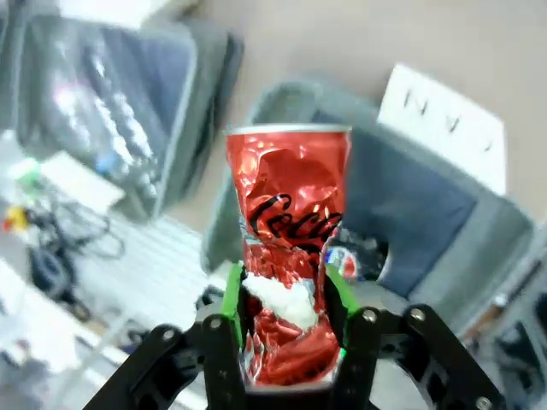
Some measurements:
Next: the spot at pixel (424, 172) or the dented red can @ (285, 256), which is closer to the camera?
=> the dented red can @ (285, 256)
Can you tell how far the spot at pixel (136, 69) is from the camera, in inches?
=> 13 inches
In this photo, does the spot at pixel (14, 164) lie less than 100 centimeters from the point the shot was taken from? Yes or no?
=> yes
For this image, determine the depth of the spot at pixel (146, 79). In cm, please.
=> 34 centimeters
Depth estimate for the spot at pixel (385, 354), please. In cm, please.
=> 10 centimeters
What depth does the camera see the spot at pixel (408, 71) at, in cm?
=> 25 centimeters
